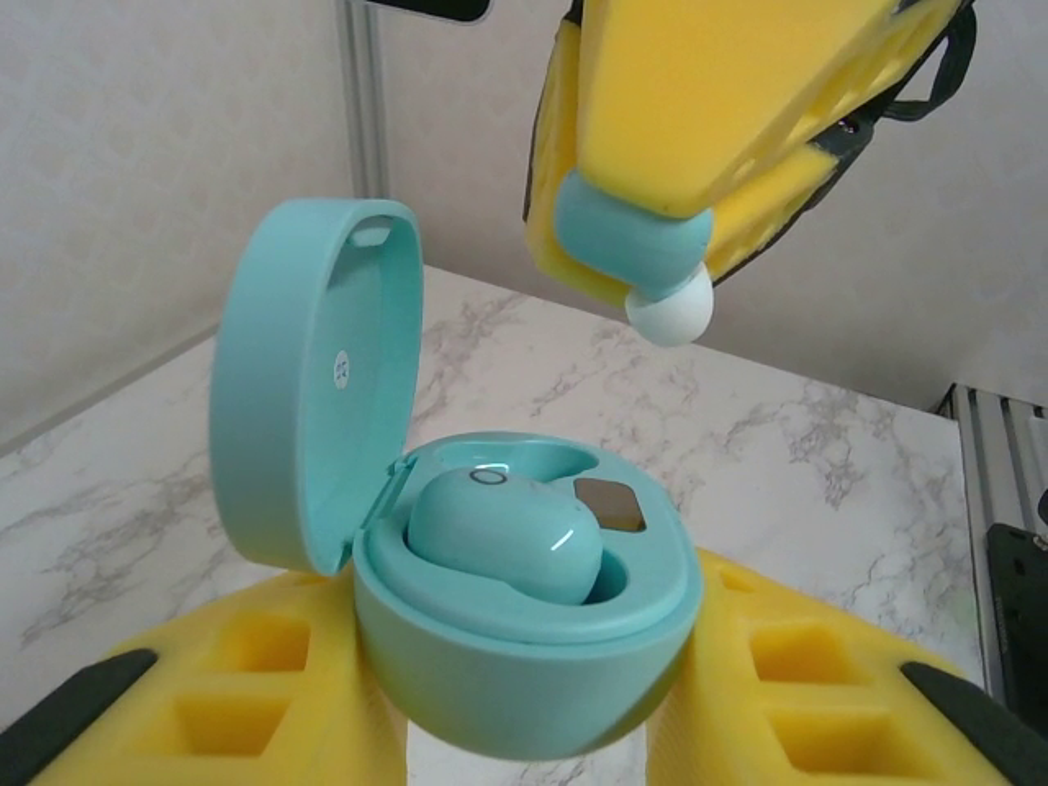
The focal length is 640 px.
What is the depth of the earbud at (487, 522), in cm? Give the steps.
Actual span ≈ 2.0 cm
Endpoints: (417, 498), (600, 561)
Apparent span = √((600 - 417)² + (561 - 498)²) = 194 px
Distance from the camera = focal length · actual span / apparent span = 640 · 2.0 / 194 = 6.6 cm
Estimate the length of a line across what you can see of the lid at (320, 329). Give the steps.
Actual span ≈ 3.6 cm
Endpoints: (284, 568), (341, 200)
Apparent span = √((341 - 284)² + (568 - 200)²) = 372 px
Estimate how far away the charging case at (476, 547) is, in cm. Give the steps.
Actual span ≈ 5.6 cm
Endpoints: (234, 282), (637, 723)
Apparent span = √((637 - 234)² + (723 - 282)²) = 597 px
Distance from the camera = focal length · actual span / apparent span = 640 · 5.6 / 597 = 6.0 cm
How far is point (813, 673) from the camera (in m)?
0.065
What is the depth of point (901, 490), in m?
0.531
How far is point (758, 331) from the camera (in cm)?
72.8
